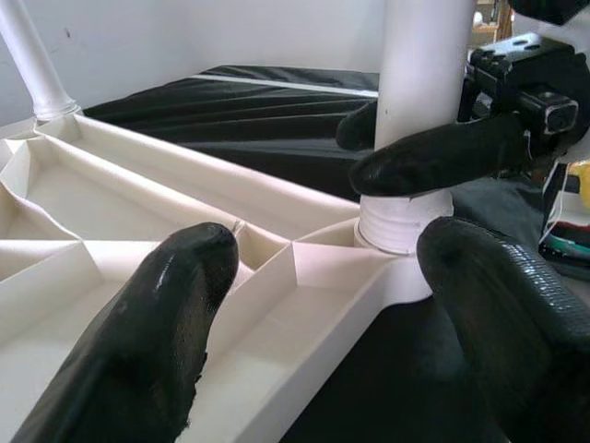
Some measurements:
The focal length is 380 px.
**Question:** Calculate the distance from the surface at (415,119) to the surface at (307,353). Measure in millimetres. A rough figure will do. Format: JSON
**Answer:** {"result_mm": 117}

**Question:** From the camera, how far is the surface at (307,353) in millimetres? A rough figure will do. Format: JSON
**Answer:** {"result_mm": 167}

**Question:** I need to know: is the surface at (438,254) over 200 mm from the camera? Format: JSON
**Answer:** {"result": false}

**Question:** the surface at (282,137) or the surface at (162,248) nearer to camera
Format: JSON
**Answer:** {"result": "surface at (162,248)"}

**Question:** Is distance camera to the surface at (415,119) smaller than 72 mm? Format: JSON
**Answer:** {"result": false}

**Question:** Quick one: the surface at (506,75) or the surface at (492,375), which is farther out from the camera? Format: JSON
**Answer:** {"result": "surface at (506,75)"}

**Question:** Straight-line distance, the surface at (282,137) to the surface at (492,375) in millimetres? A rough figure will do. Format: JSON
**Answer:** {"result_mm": 437}

